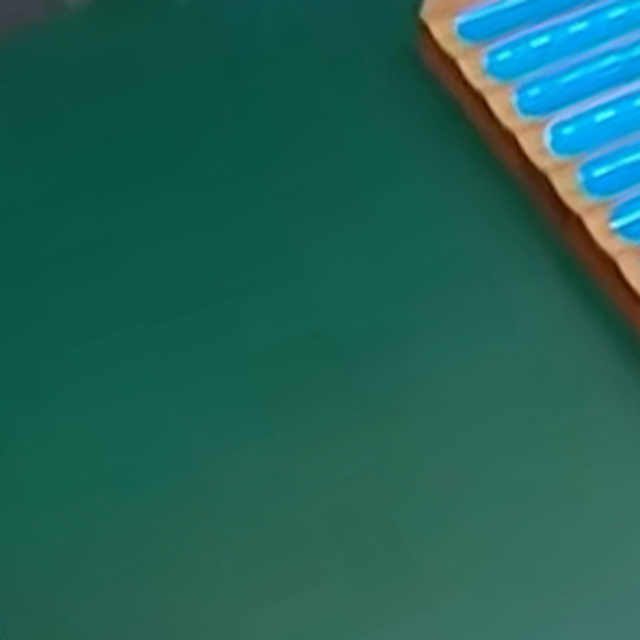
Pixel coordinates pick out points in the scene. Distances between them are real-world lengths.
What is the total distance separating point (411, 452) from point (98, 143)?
0.12 m

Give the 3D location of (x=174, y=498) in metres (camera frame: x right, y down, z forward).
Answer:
(-0.034, 0.041, 0.379)

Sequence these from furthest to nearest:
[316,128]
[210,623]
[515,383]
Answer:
[316,128] → [515,383] → [210,623]

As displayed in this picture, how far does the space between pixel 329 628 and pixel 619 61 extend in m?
0.18

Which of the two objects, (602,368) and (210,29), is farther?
(210,29)

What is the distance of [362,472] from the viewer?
1.267ft

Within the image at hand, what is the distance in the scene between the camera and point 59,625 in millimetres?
355

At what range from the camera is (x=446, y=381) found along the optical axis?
40.1 centimetres

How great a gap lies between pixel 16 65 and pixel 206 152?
0.06 m

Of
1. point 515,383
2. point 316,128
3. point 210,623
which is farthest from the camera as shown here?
point 316,128

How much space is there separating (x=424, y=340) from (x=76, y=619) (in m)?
0.11

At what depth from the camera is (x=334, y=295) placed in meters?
0.42

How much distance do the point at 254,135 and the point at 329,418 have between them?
0.09m

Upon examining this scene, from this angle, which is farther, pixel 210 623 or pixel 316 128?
pixel 316 128

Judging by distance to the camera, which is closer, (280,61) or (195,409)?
(195,409)

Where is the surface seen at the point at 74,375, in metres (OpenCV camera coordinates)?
(-0.059, 0.013, 0.392)

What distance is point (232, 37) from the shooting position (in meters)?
0.46

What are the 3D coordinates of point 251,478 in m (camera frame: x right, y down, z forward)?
(-0.016, 0.037, 0.385)

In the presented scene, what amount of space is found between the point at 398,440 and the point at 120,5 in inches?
6.28

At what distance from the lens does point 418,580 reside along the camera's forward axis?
0.37 m

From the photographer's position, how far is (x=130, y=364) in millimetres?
396

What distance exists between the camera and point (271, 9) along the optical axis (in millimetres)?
468

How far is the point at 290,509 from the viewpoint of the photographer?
380 millimetres
